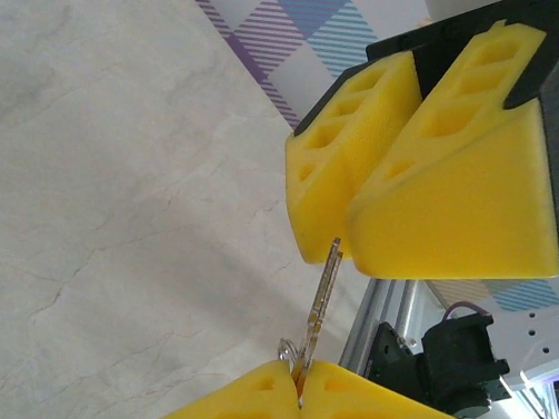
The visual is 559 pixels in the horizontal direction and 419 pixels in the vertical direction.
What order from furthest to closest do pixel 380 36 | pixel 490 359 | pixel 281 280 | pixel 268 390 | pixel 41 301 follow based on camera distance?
pixel 380 36
pixel 281 280
pixel 490 359
pixel 41 301
pixel 268 390

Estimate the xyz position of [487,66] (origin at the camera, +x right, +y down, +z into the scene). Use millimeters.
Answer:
(43, -30, 90)

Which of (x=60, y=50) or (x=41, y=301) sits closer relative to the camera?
(x=41, y=301)

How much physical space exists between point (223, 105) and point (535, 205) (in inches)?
20.26

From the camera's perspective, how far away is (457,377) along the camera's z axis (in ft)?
1.299

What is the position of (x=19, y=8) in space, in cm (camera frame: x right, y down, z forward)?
(-22.9, -17.7, 39.5)

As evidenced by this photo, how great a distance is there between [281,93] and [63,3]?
35.9cm

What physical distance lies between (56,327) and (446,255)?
0.276m

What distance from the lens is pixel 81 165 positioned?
36.0 cm

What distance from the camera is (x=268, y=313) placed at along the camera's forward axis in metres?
0.429

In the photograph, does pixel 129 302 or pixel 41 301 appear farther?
pixel 129 302

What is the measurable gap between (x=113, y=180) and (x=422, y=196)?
0.342m

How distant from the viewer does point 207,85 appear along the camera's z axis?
0.555m

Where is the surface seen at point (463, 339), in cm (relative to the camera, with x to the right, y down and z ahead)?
(18.0, 12.7, 41.3)

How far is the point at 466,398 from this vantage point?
0.392m

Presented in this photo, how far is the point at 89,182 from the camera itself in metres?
0.356

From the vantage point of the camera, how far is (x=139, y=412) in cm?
29.2

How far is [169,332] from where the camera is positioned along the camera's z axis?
0.340 metres

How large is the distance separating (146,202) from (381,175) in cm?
33.5

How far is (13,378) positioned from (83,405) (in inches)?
1.72

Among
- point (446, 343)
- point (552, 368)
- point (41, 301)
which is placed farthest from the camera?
point (446, 343)

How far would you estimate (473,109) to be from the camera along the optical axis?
8.2 cm

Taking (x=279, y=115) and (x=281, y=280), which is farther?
(x=279, y=115)
